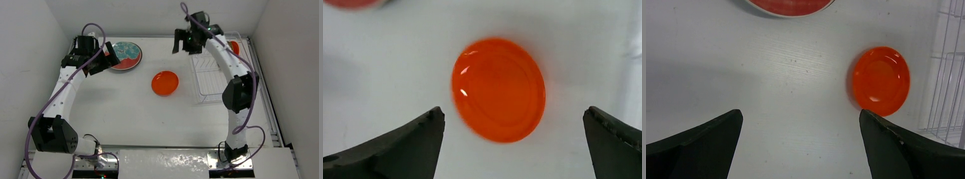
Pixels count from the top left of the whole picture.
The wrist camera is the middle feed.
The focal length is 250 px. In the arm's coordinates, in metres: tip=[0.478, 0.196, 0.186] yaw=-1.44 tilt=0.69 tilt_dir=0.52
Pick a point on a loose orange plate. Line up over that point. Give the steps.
Loose orange plate: at (499, 90)
Where the gripper would land: (558, 59)
Gap right in the picture ≈ -0.083 m
Gap up in the picture ≈ -0.047 m
Picture right, in the arm's axes = (cos(yaw), sin(yaw)) = (cos(-1.44), sin(-1.44)) = (0.130, -0.991)
Picture up, in the arm's axes = (-sin(yaw), cos(yaw)) = (0.991, 0.130)
Move = gap right × picture right + gap up × picture up = -0.083 × (0.130, -0.991) + (-0.047) × (0.991, 0.130) = (-0.057, 0.076) m
New position = tip + move = (0.478, 0.196) + (-0.057, 0.076) = (0.421, 0.272) m
Distance to move = √((-0.057)² + 0.076²) = 0.095 m
Lined up to begin with (within 0.02 m)? 0.095 ≥ 0.02, so no
